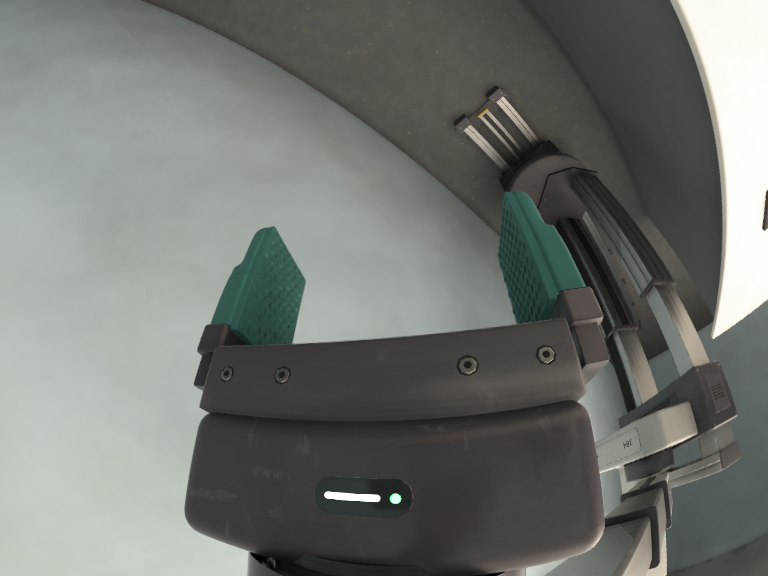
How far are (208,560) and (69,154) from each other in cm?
69.4

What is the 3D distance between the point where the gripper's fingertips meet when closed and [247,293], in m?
0.064

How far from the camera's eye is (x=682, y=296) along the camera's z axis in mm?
1972

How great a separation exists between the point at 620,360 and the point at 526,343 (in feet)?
3.564

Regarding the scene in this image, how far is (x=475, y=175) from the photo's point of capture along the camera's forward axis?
1.391 m

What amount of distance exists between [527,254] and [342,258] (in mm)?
602

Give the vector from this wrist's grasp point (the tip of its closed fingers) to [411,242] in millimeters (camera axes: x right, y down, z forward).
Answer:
(81, -119, 790)

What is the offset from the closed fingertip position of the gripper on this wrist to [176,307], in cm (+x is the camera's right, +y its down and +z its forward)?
(-30.8, 4.9, 24.3)

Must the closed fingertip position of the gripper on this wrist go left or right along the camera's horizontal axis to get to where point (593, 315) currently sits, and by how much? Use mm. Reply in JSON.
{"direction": "right", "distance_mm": 52}

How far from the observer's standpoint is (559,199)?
116.5cm

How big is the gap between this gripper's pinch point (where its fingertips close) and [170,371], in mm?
374

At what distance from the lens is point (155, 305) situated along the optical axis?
13.79 inches

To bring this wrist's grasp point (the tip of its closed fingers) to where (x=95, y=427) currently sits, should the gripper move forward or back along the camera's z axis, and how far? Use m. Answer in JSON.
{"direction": "forward", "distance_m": 0.088}

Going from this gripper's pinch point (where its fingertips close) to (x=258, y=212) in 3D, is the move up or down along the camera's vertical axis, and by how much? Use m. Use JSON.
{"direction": "up", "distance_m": 0.134}

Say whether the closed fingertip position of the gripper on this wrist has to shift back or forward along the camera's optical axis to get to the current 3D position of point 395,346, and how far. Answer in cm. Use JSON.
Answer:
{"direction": "back", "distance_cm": 6.2}

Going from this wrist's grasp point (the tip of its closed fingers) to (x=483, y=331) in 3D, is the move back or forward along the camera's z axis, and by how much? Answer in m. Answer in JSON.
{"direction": "back", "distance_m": 0.064}

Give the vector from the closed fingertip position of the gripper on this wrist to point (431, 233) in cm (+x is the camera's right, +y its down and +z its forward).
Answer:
(16.5, -17.2, 92.1)

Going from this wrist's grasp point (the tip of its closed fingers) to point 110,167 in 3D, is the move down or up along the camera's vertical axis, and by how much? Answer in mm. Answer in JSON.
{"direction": "up", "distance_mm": 201}

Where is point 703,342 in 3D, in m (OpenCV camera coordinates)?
(4.231, 0.722, 2.352)

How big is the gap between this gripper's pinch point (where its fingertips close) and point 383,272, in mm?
619
